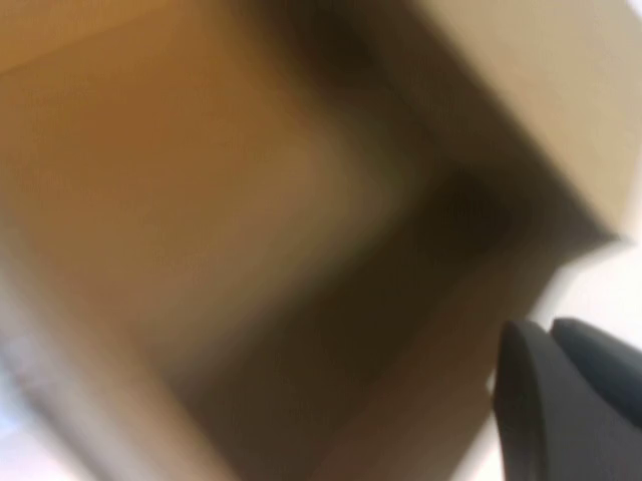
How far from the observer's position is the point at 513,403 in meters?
0.11

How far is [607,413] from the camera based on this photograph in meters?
0.05

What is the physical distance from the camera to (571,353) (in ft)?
0.29

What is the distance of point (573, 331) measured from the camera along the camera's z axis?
102 millimetres
